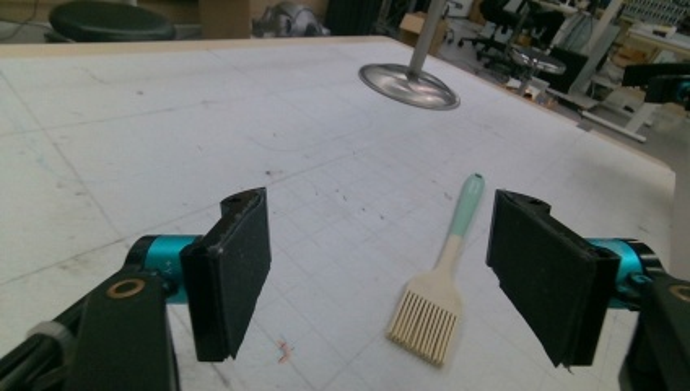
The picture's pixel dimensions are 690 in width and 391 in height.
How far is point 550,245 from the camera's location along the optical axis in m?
0.077

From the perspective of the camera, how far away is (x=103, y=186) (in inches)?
8.48

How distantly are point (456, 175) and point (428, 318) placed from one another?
17.0cm

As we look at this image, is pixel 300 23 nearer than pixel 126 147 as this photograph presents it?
No

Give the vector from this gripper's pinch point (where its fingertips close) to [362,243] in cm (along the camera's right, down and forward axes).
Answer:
(0.1, 2.4, 11.4)

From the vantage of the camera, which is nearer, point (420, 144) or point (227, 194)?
point (227, 194)

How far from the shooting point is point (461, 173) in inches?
13.10

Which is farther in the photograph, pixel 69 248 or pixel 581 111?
pixel 581 111

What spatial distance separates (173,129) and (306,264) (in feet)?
0.548

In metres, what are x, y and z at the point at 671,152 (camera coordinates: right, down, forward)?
(2.528, -0.334, 2.719)

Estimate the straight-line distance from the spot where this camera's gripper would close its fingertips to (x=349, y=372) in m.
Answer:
0.087

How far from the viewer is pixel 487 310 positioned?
0.679ft

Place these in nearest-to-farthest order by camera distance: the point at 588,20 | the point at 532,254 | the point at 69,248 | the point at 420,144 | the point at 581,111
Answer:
the point at 532,254 < the point at 69,248 < the point at 420,144 < the point at 581,111 < the point at 588,20

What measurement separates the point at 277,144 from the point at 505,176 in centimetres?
22.3

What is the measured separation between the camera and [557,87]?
9.776ft

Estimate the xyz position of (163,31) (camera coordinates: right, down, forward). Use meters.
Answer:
(-0.538, -0.484, 1.037)

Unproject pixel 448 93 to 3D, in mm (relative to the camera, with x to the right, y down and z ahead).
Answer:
(147, -145, 503)

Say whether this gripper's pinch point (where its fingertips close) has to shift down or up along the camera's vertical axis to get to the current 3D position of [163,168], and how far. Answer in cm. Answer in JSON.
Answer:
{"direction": "up", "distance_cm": 2.6}

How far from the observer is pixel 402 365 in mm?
168

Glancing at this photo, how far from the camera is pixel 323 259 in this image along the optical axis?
210 mm

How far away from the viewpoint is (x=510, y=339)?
0.194 meters

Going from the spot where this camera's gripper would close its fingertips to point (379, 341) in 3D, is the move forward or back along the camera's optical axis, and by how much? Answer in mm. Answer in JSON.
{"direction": "forward", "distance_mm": 62}

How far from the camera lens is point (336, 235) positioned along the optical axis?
228 mm

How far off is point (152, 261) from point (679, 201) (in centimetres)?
54.9

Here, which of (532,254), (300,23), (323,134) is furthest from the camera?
(300,23)

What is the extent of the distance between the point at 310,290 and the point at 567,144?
1.424 ft

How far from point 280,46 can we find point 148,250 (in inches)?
19.45
